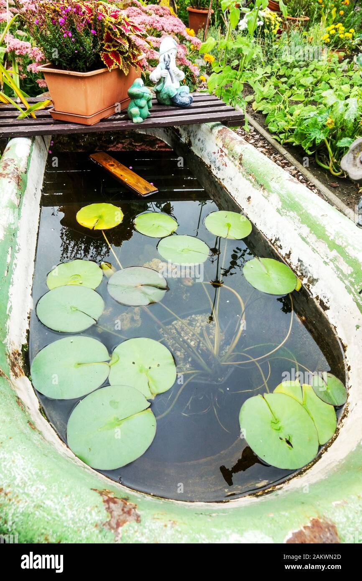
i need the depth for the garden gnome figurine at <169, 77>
137.7 cm.
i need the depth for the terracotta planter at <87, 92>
115.8 cm.
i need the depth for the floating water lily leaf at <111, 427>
71.8 cm.
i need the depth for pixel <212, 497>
67.1 cm.
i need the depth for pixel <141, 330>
89.1 cm.
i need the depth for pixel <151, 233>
114.0 cm.
